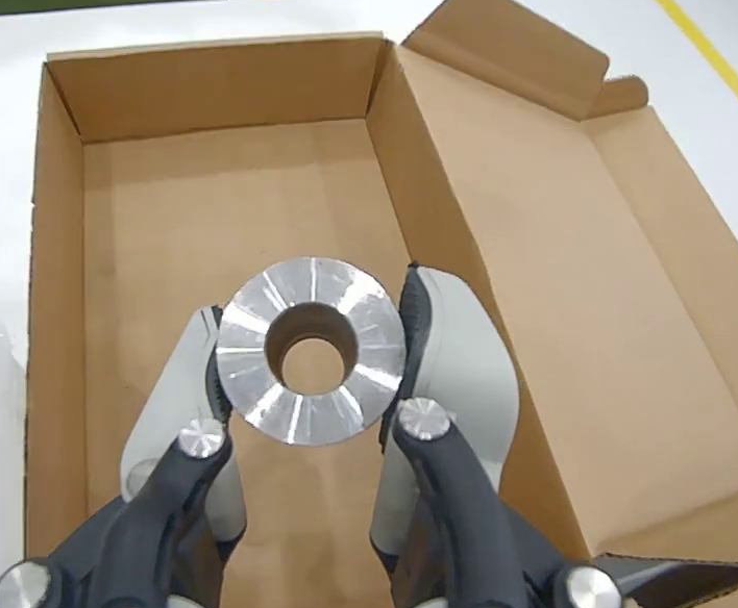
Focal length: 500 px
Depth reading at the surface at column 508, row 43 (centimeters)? 34.9cm
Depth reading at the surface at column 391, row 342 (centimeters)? 10.8cm
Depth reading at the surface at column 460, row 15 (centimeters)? 32.1cm
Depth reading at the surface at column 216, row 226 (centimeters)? 31.3cm
